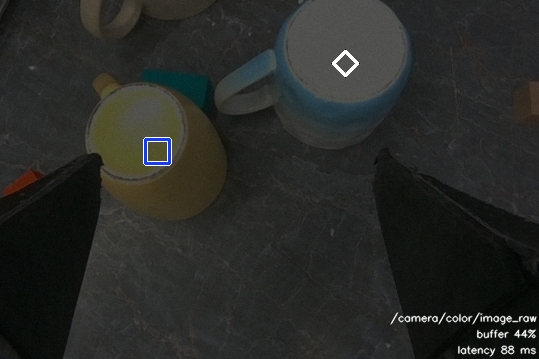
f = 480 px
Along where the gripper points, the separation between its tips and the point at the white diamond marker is 11.4 cm.
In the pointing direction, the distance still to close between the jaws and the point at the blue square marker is 6.1 cm.
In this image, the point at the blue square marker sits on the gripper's left.
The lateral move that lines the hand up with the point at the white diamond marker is 6.2 cm right.
